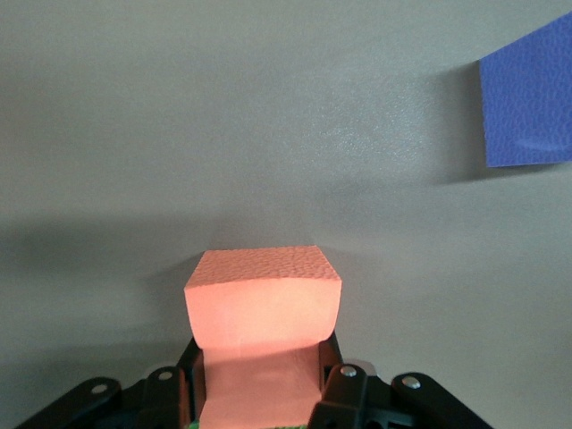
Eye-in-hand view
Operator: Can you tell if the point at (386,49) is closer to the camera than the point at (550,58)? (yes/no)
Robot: no
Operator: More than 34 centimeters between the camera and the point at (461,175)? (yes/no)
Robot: no
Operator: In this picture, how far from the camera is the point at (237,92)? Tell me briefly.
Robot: The point at (237,92) sits 18.2 centimeters from the camera.
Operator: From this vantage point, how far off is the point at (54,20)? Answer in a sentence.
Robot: As far as I can tell, the point at (54,20) is 17.1 centimeters from the camera.
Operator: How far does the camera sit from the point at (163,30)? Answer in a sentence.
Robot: The distance from the camera to the point at (163,30) comes out to 17.6 centimeters.
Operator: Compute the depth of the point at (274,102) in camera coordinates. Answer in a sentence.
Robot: The photo places the point at (274,102) at a depth of 18.4 centimeters.
